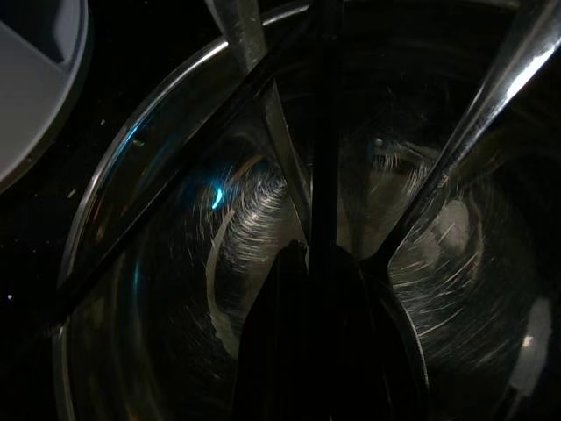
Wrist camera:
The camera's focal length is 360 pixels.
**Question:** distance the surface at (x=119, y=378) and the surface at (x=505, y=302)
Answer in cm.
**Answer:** 14.5

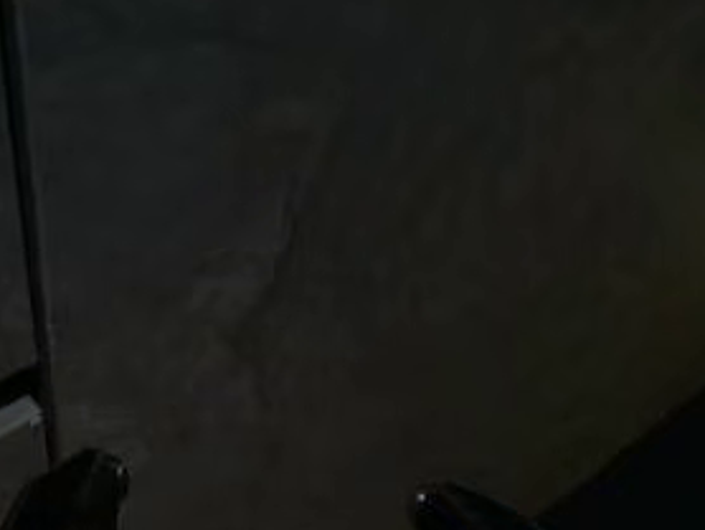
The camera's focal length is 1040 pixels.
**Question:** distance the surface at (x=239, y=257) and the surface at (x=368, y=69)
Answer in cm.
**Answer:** 5.3

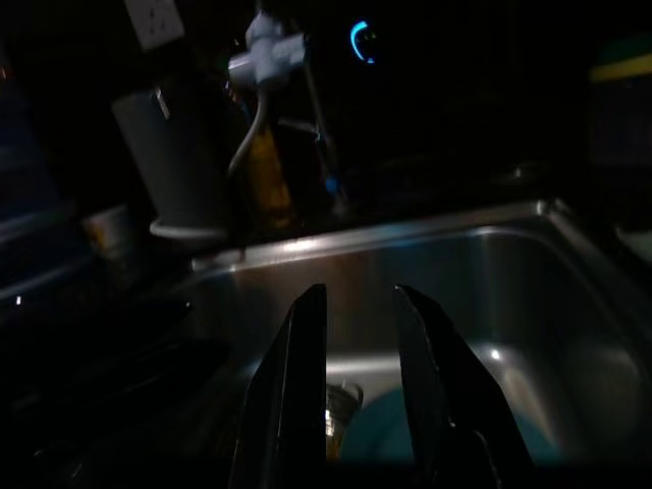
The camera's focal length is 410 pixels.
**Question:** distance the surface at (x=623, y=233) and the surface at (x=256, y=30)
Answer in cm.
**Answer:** 38.2

